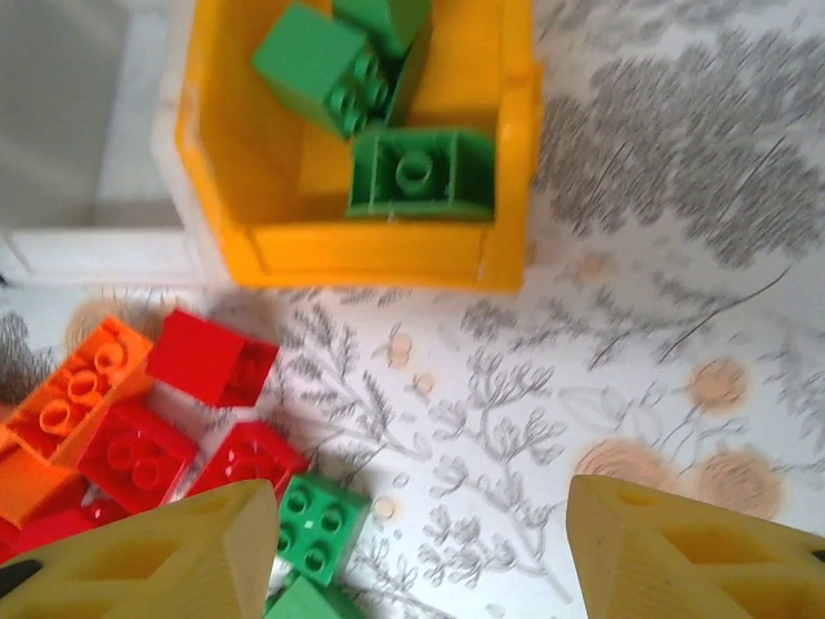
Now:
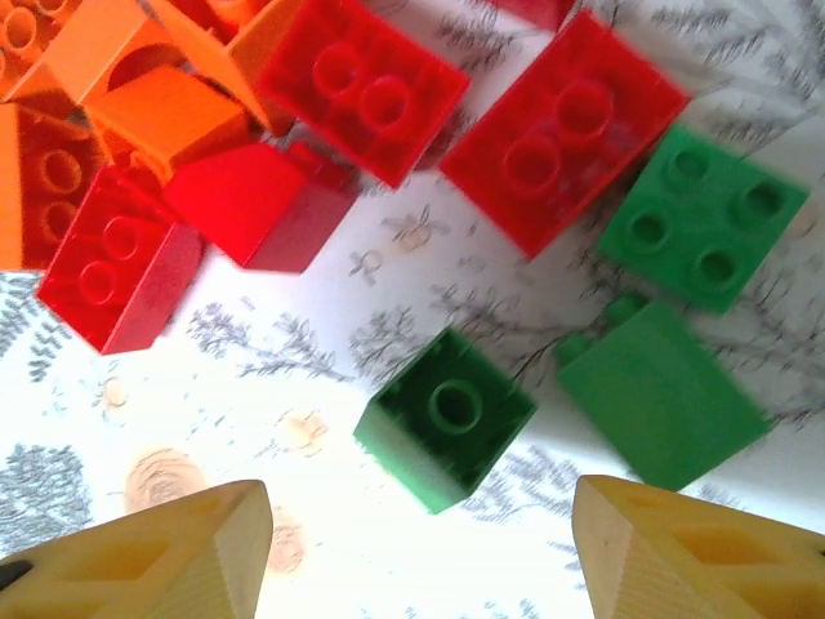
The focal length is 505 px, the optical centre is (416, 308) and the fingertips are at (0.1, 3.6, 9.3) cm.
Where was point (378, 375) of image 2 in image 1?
out of view
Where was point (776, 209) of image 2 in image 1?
[345, 518]
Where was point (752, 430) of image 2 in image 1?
out of view
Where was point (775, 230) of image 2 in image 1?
[345, 531]
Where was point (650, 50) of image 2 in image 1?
[301, 415]
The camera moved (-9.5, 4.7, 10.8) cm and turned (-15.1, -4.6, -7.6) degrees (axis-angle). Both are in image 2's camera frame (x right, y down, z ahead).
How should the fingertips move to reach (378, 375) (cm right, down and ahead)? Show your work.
Match in image 1: out of view, so can't triangulate
Depth: about 15.0 cm
Right of the camera = (x - centre x) * depth / focal length = (378 - 416) * 15.0 / 505 = -1.1 cm
Down from the camera = (y - centre y) * depth / focal length = (375 - 308) * 15.0 / 505 = 2.0 cm
Offset = (right, down, depth) - fingertips = (-1.1, 2.0, 15.0) - (0.1, 3.6, 9.3) = (-1.2, -1.6, 5.7) cm
If I closed now, would that point be between the fingertips? no
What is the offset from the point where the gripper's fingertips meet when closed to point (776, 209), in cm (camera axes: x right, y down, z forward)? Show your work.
Match in image 1: (345, 518)
Lens distortion: small
Corrected for the turn = (345, 518) rotated by (15.1, 4.6, 7.6) degrees = (373, 366)
Shift in x = 373 - 776 = -403 px
Pixels from centre = 373 - 416 = -43 px
Depth = (focal length * move right - pixels from centre * move ahead) / shift = (505 * (-9.5) - (-43) * 10.8) / (-403) = (-4797.5 - (-464.4)) / (-403) = -4333.1 / (-403) = 10.8 cm
Right of the camera = (x - centre x) * depth / focal length = (776 - 416) * 10.8 / 505 = 7.7 cm
Down from the camera = (y - centre y) * depth / focal length = (209 - 308) * 10.8 / 505 = -2.1 cm
Offset = (right, down, depth) - fingertips = (7.7, -2.1, 10.8) - (0.1, 3.6, 9.3) = (7.6, -5.7, 1.5) cm
If I closed now, would that point be between the fingertips? no
